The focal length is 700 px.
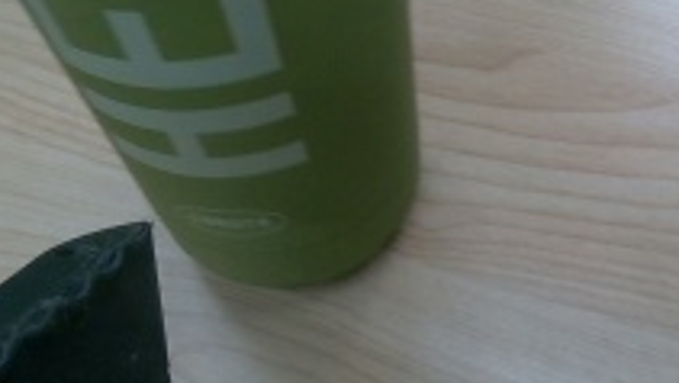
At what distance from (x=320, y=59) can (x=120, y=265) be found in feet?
0.177

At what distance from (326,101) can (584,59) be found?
121 millimetres

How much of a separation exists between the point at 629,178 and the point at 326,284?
3.48 inches

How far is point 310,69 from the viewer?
0.398 ft

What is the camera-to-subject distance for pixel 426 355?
6.62 inches

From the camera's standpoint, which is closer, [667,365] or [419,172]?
[667,365]

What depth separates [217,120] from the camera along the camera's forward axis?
0.125 metres

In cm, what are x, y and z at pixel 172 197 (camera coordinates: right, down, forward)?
(-3.4, 0.1, 15.0)

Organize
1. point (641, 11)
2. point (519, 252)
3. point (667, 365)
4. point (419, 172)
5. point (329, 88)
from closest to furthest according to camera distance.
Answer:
1. point (329, 88)
2. point (667, 365)
3. point (519, 252)
4. point (419, 172)
5. point (641, 11)

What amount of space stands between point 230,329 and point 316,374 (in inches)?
1.03

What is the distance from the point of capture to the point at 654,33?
21.7 cm

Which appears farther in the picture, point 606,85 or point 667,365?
point 606,85

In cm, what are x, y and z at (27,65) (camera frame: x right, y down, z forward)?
(-10.3, -4.2, 25.1)

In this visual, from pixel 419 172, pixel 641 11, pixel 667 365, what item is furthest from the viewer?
pixel 641 11

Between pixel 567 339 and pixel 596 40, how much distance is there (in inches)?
4.17

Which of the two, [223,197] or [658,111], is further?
[658,111]

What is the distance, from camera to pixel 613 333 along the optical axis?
163mm

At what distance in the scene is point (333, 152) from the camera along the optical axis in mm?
139

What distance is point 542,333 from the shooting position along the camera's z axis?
0.545ft

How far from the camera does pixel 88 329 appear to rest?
7.6 centimetres

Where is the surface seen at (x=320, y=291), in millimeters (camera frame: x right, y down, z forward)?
(-4, 26, 183)

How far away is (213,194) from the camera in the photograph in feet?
0.469

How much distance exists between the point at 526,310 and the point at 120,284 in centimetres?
11.5
